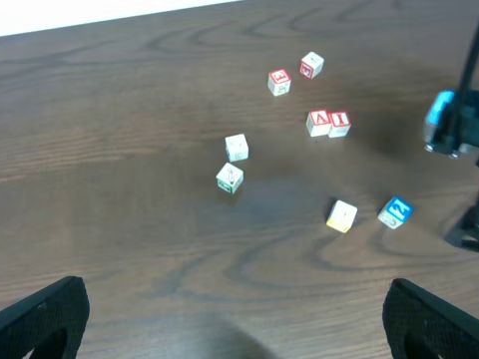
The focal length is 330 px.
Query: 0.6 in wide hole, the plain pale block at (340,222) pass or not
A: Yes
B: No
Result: B: No
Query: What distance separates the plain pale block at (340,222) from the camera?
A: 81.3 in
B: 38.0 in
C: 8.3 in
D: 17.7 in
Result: D: 17.7 in
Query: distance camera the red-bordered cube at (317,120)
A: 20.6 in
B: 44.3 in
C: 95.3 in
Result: A: 20.6 in
